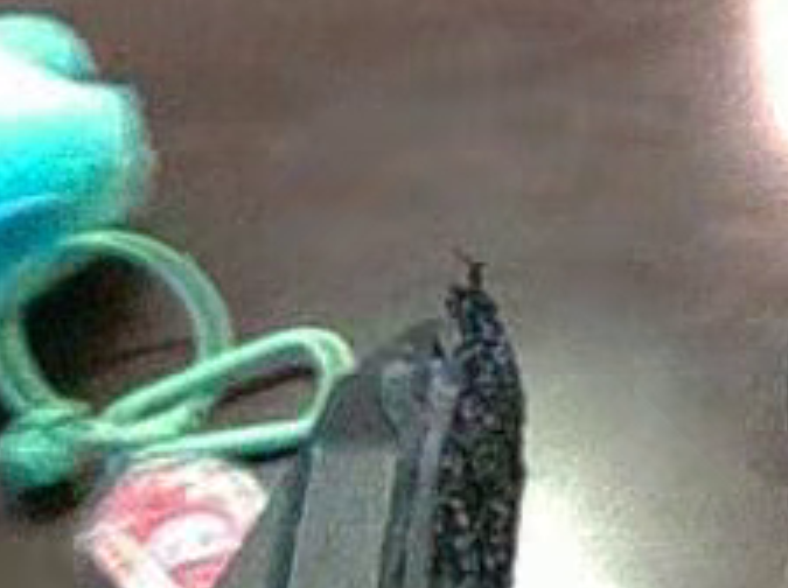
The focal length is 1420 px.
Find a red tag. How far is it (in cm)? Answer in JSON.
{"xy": [183, 530], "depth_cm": 20.8}
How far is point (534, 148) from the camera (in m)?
0.296
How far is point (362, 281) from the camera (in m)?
0.257
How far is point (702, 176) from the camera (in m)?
0.288
